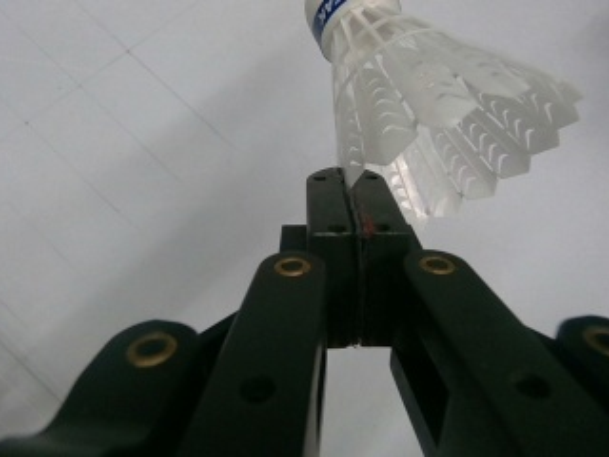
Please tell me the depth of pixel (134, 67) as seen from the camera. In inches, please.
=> 8.3 inches
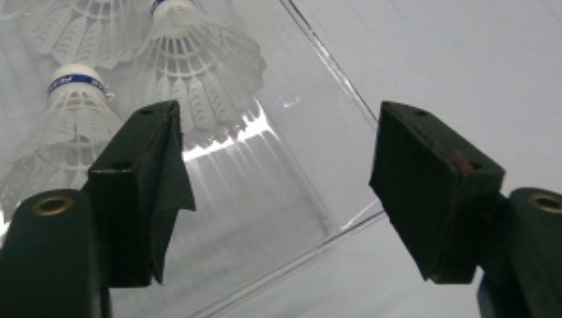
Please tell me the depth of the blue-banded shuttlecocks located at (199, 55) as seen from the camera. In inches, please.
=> 8.6 inches
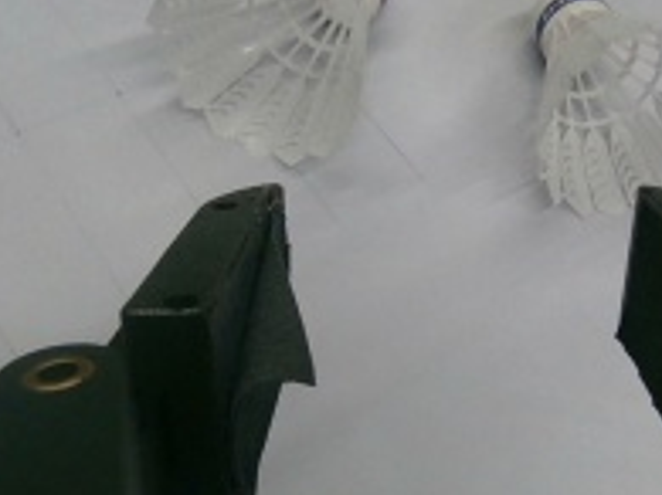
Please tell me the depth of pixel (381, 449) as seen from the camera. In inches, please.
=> 7.2 inches
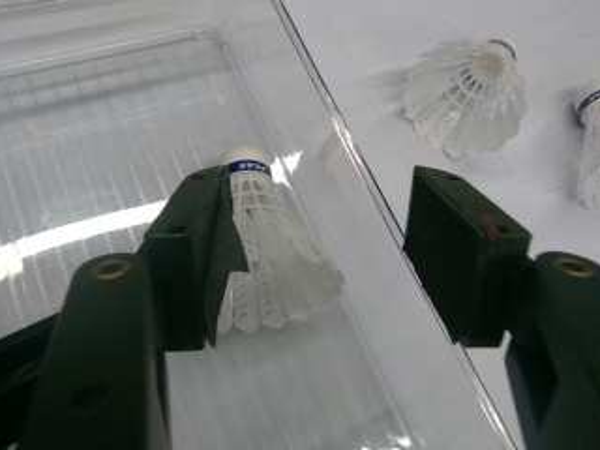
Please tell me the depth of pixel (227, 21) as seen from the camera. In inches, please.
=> 9.3 inches
